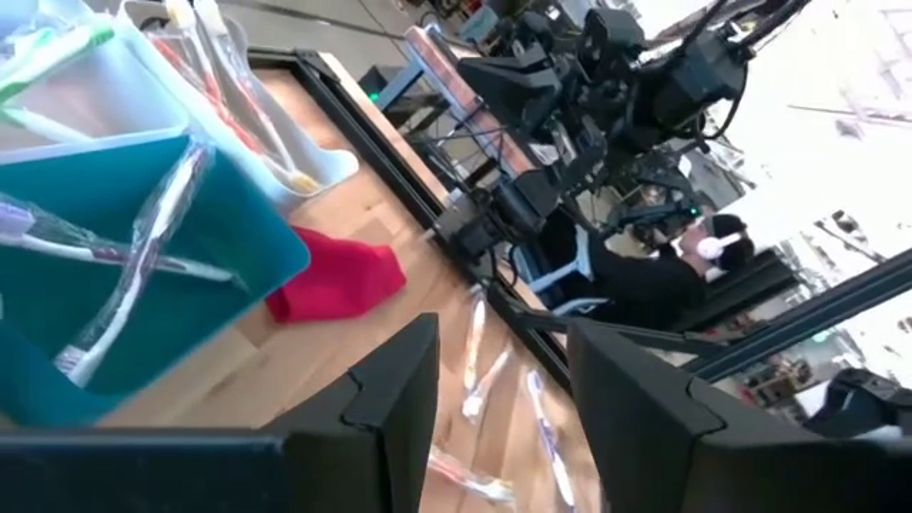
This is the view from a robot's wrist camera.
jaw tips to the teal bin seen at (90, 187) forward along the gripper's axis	17.4 cm.
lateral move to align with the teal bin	Left by 23.1 cm.
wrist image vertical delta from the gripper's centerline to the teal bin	Up by 0.3 cm.
